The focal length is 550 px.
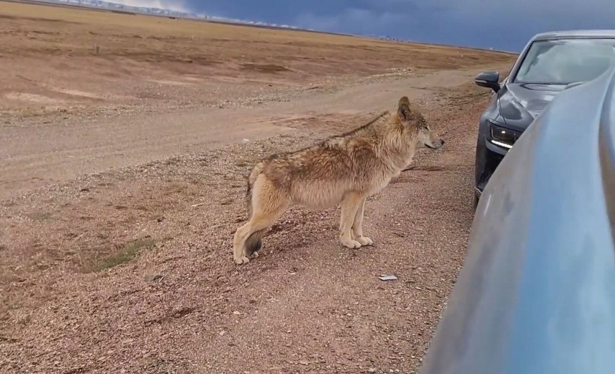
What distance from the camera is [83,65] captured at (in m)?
26.3

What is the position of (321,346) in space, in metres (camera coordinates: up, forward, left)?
(-1.11, 3.83, -0.10)

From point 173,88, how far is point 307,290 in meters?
20.3

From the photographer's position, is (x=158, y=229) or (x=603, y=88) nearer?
(x=603, y=88)

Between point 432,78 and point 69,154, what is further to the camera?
point 432,78

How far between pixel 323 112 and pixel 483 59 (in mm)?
55307

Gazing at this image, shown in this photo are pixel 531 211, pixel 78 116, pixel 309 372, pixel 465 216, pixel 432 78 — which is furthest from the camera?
pixel 432 78

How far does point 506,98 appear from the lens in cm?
628

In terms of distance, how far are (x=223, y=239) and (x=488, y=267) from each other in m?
5.18

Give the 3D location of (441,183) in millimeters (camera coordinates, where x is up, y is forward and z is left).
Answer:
(58, 8164, -1986)

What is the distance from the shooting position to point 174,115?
16641 millimetres

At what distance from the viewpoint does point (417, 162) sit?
9867mm

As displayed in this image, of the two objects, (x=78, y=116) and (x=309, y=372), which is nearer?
(x=309, y=372)

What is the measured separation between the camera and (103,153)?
1131cm

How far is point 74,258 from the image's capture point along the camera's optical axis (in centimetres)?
613

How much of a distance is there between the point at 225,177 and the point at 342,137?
4.01 metres

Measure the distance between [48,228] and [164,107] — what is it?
11697 millimetres

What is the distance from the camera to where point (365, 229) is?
6.25 meters

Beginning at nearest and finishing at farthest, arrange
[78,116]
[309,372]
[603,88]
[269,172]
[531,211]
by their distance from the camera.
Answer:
[531,211], [603,88], [309,372], [269,172], [78,116]

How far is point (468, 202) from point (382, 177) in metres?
1.78

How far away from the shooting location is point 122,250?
6.34 metres

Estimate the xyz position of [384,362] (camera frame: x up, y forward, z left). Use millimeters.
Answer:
(-1157, 3619, -508)

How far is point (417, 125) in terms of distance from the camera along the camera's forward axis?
6262 millimetres
